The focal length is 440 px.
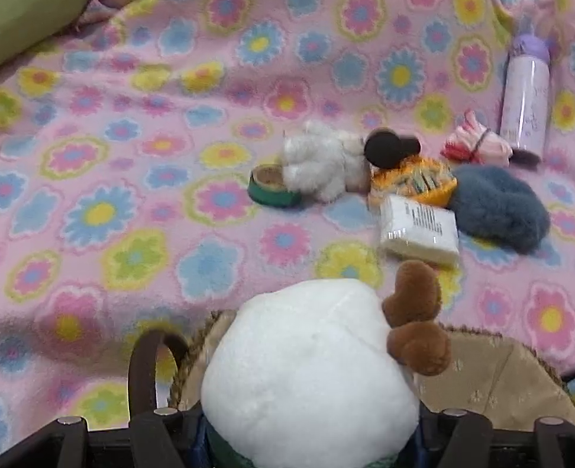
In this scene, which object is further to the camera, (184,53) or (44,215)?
(184,53)

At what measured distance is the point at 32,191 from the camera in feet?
1.193

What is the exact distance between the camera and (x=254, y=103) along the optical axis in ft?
1.810

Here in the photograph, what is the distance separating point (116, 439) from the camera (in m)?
0.089

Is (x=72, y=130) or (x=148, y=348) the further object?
(x=72, y=130)

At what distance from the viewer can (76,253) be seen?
0.315 m

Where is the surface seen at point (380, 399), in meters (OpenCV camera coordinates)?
(0.019, 0.034, 0.086)

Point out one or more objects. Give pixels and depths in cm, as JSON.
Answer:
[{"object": "fabric-lined wicker basket", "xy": [500, 376], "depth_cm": 28.5}, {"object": "white plush toy", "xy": [310, 382], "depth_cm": 8.7}]

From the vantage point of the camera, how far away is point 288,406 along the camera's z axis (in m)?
0.085

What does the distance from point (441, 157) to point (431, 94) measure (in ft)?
0.329

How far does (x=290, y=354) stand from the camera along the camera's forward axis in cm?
9.1

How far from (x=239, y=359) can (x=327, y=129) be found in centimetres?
33.3

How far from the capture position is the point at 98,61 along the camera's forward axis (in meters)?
0.519

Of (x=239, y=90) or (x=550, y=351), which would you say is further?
(x=239, y=90)

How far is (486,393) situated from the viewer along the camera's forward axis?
0.289m

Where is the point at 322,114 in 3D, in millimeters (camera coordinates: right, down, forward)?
(43, -156, 557)

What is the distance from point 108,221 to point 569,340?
0.389 meters

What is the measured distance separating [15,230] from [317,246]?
259 millimetres
